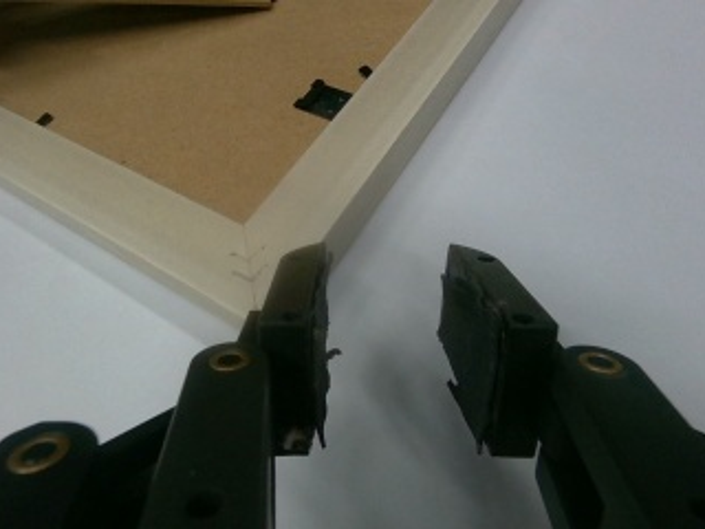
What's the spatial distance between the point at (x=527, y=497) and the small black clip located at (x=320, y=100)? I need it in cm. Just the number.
13.6
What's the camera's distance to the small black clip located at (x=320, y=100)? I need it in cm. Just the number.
16.9
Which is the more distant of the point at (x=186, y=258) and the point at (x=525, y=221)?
point at (x=525, y=221)
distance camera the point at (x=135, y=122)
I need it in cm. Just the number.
17.3
